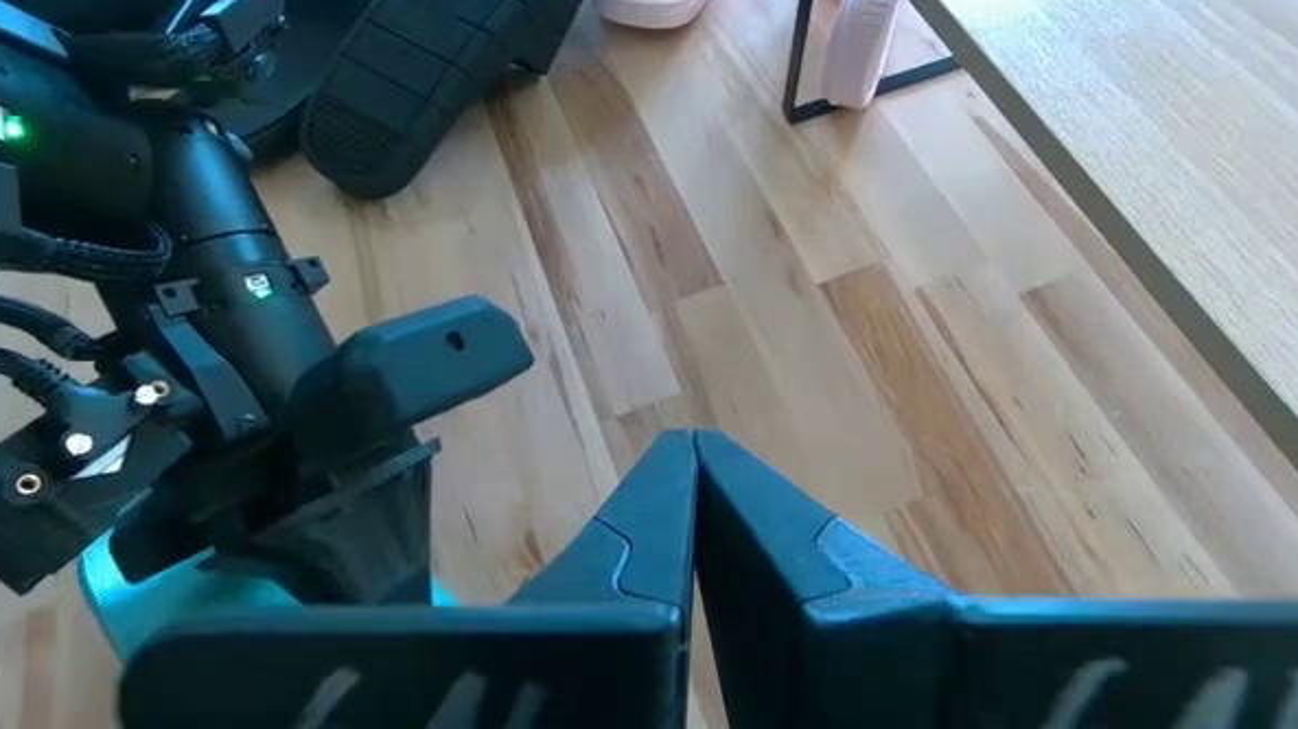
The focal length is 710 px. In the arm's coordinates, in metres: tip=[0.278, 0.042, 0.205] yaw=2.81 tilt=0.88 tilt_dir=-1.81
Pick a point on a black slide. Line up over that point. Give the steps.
Black slide: at (469, 16)
Spot straight below the gripper: (715, 636)
Gap right in the picture ≈ -0.123 m
Gap up in the picture ≈ 0.331 m
Picture right, in the arm's axes = (cos(yaw), sin(yaw)) = (cos(2.81), sin(2.81)) = (-0.946, 0.326)
Picture up, in the arm's axes = (-sin(yaw), cos(yaw)) = (-0.326, -0.946)
Move = gap right × picture right + gap up × picture up = -0.123 × (-0.946, 0.326) + 0.331 × (-0.326, -0.946) = (0.008, -0.353) m
Target = tip + move = (0.278, 0.042) + (0.008, -0.353) = (0.286, -0.311) m
Distance to move = √(0.008² + (-0.353)²) = 0.353 m
Already lined up (within 0.02 m)? 0.353 ≥ 0.02, so no
